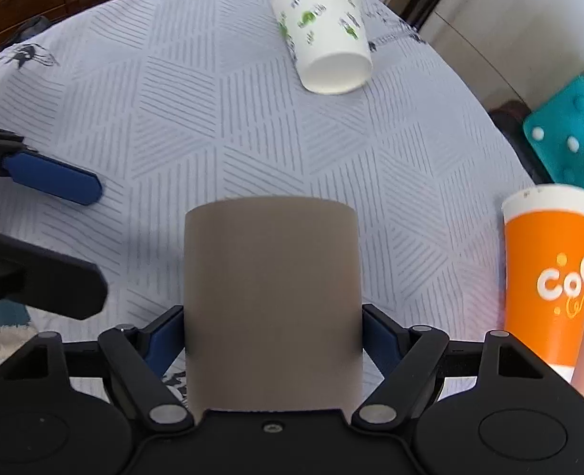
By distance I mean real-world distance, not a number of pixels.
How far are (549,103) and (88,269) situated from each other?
28.72 inches

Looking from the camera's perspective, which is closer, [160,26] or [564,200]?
[564,200]

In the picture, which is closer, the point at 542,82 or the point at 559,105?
the point at 559,105

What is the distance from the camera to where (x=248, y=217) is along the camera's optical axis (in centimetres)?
11.6

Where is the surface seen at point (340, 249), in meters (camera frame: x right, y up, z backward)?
(0.017, -0.004, -0.123)

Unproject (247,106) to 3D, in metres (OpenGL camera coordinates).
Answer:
(-0.030, 0.090, -0.233)

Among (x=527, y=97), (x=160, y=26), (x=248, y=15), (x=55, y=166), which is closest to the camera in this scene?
(x=55, y=166)

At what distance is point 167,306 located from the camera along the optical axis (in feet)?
0.584

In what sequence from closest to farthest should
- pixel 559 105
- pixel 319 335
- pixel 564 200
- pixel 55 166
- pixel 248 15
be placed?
pixel 319 335 < pixel 55 166 < pixel 564 200 < pixel 248 15 < pixel 559 105

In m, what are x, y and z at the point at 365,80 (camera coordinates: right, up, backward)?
(0.057, 0.118, -0.246)

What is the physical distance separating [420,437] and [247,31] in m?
0.295

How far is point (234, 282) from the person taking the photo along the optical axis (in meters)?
0.112

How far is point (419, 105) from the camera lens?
0.917ft

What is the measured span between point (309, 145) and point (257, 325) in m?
0.158

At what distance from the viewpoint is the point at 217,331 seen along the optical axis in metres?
0.109

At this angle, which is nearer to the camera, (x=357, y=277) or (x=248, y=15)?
(x=357, y=277)

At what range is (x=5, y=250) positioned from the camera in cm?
7.2

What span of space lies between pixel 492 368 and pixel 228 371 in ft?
0.253

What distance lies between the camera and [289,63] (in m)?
0.256

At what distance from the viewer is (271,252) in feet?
0.371

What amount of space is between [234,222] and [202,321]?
0.115 feet

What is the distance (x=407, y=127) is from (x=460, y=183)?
0.063 meters

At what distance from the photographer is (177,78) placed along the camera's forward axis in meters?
0.225
